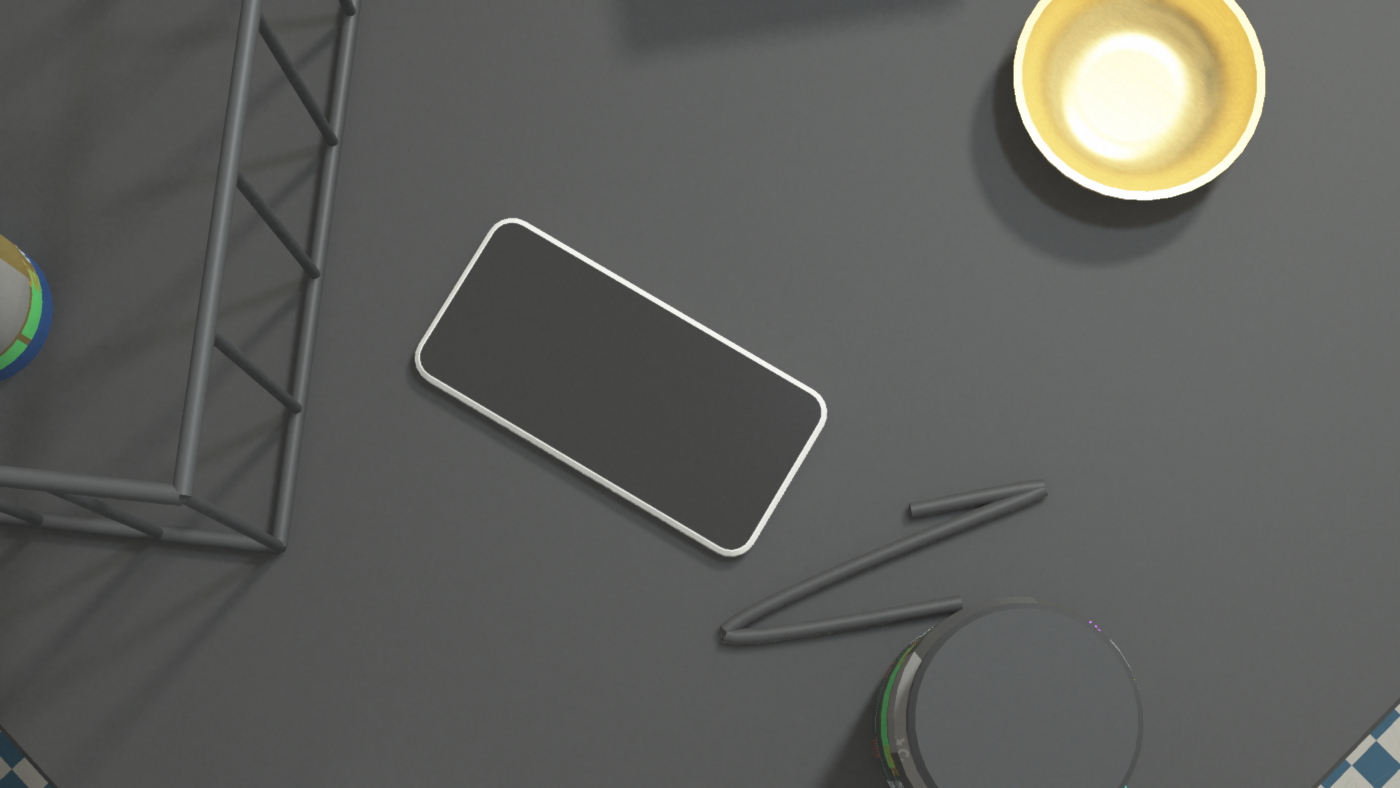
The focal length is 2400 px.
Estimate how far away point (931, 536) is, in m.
0.893
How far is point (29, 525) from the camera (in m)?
0.895
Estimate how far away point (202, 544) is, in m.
0.893
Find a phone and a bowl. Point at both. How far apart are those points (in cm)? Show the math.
Phone: at (621, 387), depth ~ 90.0 cm
Bowl: at (1139, 91), depth ~ 92.1 cm
Gap across the image ~ 22.9 cm
Depth gap = 92.1 - 90.0 = 2.1 cm
Straight-line distance = sqrt(gap across the image**2 + depth gap**2) = sqrt(22.9**2 + 2.1**2) = 23.0 cm
